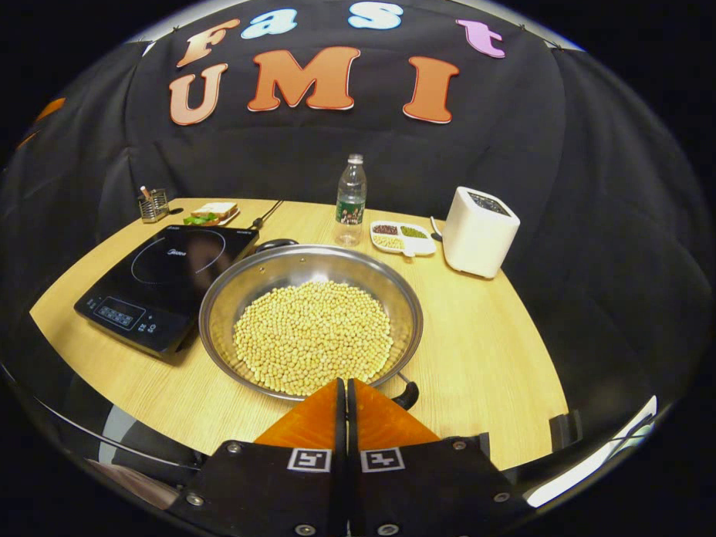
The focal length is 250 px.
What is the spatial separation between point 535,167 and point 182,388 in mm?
1083

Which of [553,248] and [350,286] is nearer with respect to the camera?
[350,286]

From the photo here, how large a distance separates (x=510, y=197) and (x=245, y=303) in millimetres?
863

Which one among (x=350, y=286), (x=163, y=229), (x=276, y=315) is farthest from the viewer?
(x=163, y=229)

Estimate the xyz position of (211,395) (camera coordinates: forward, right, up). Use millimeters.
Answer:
(197, -156, -155)

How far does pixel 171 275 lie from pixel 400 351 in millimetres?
345

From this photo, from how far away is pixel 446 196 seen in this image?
76.0cm

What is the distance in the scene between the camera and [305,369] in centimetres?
24.1

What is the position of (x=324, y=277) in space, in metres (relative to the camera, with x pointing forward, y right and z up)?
(0.365, -0.050, -0.015)

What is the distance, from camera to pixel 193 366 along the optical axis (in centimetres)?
22.3

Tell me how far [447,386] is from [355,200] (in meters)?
0.40

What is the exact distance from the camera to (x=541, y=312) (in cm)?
71.2

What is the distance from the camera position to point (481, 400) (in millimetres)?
233

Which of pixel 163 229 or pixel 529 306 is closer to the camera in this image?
pixel 163 229

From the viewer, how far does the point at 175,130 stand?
0.57 metres

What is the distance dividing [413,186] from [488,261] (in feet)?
1.41

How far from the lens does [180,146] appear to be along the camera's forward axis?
0.62m

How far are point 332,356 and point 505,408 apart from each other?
0.23 meters

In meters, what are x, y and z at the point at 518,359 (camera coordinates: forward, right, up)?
(0.290, 0.244, -0.152)

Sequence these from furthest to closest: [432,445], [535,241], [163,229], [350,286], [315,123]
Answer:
[535,241] > [315,123] > [163,229] > [350,286] > [432,445]

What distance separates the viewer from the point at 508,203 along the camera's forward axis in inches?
28.48

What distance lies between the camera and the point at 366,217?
2.271 feet

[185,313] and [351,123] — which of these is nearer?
[185,313]
